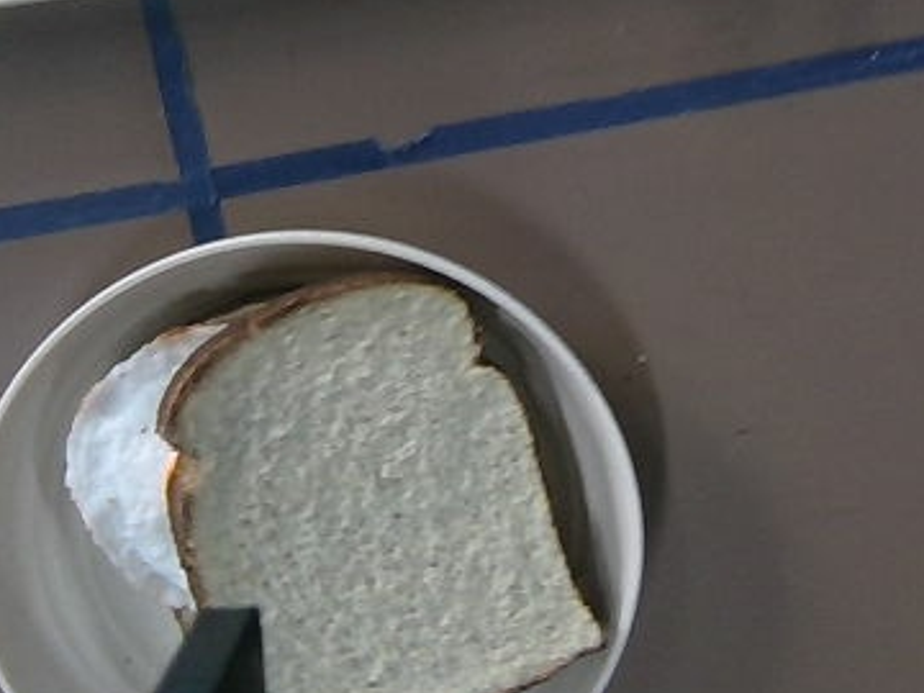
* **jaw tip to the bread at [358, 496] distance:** 18.8 centimeters.
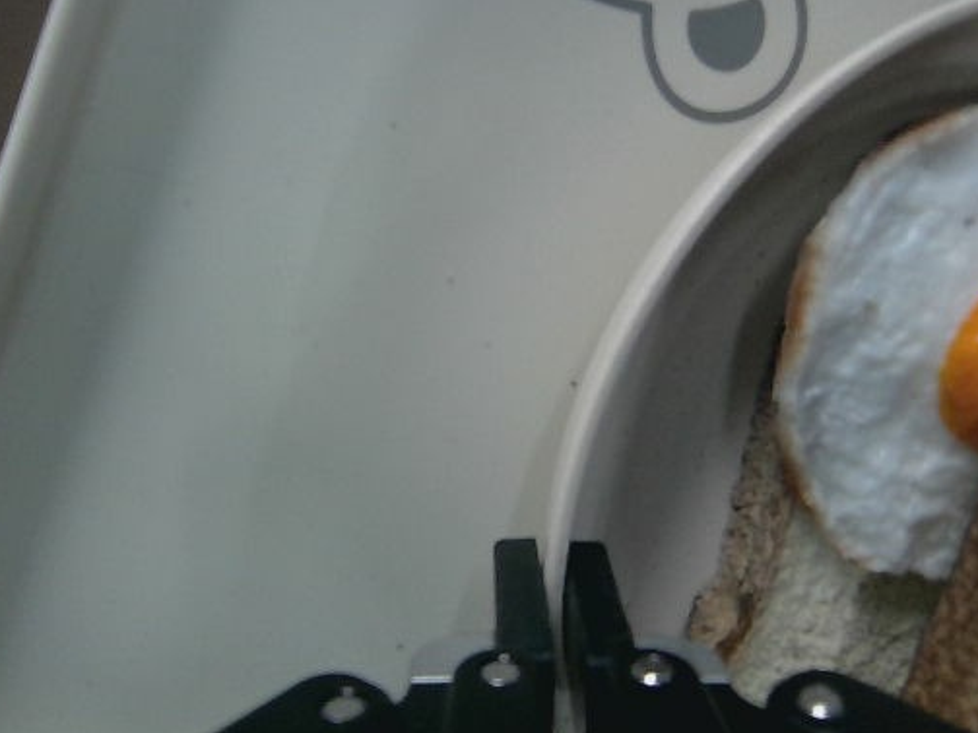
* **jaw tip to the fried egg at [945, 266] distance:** 9.1 centimeters.
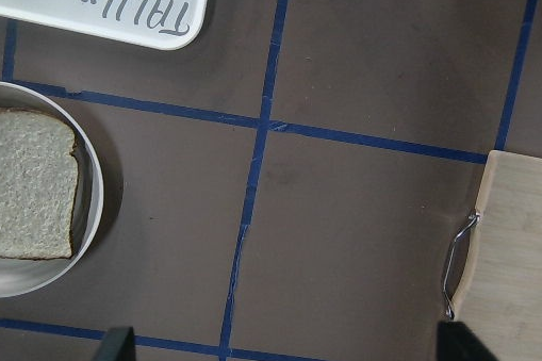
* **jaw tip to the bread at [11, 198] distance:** 36.9 centimeters.
